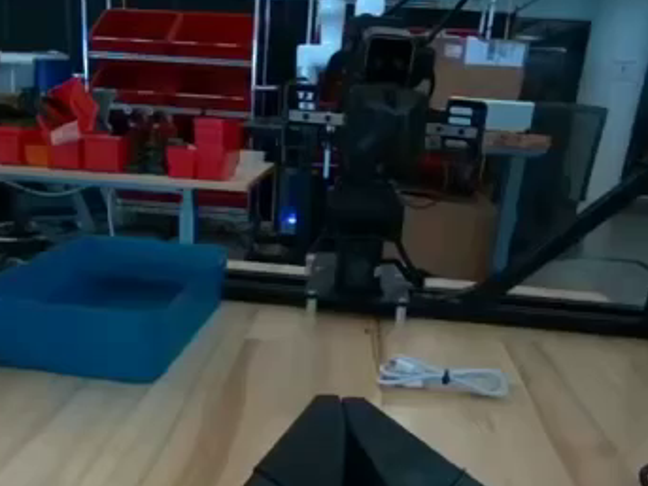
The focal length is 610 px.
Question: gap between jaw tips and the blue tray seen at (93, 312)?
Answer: 43.8 cm

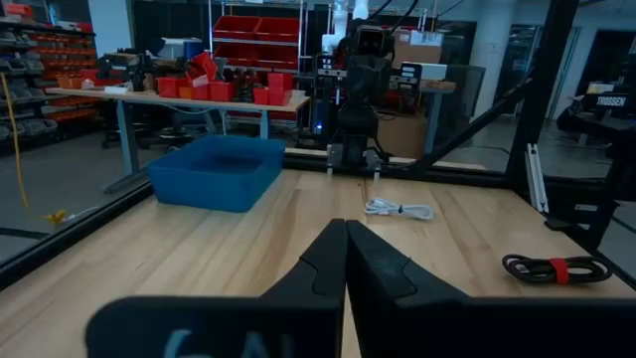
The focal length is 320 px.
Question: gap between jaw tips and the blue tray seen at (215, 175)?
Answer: 43.9 cm

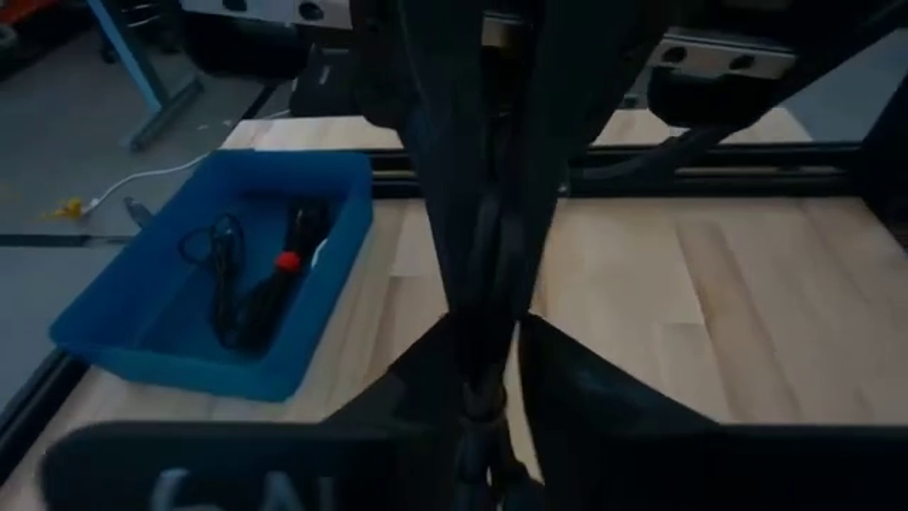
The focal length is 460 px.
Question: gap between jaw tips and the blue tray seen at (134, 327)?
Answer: 42.9 cm

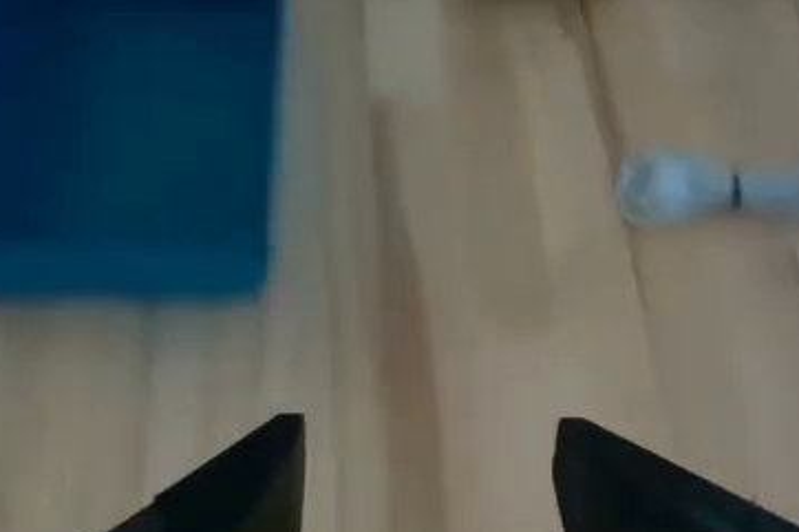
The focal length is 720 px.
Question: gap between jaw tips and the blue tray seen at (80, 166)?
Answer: 36.5 cm

